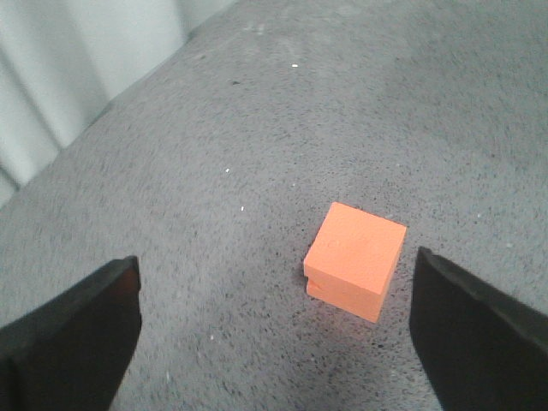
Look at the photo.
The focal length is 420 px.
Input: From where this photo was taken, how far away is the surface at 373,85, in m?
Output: 0.498
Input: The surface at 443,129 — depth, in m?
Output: 0.445
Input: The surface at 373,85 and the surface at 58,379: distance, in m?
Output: 0.478
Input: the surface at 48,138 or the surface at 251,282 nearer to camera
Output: surface at 251,282
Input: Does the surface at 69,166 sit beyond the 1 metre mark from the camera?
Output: No
